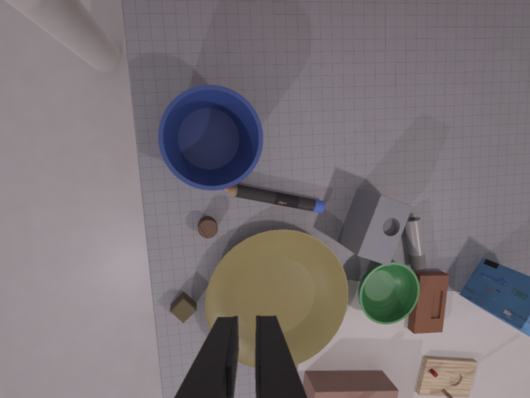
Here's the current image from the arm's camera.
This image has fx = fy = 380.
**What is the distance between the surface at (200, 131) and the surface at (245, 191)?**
around 9 cm

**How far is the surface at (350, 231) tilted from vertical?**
around 0°

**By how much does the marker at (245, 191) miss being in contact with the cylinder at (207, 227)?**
around 4 cm

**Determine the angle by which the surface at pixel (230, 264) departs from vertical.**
around 63°

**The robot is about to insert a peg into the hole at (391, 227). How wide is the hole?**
around 2 cm

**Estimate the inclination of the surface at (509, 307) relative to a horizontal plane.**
around 90°

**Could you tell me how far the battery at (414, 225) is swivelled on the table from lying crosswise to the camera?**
around 79°

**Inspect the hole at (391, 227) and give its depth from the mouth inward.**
around 1 cm

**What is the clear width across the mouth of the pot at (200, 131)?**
around 10 cm

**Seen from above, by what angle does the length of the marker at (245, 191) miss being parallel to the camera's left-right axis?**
around 12°

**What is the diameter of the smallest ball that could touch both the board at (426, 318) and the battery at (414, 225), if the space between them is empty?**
around 1 cm

